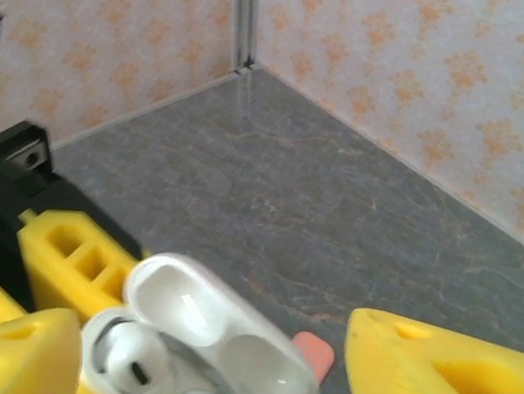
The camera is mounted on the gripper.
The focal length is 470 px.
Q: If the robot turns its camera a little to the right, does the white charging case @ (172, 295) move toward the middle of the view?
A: no
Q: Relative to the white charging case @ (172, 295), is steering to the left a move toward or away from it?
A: toward
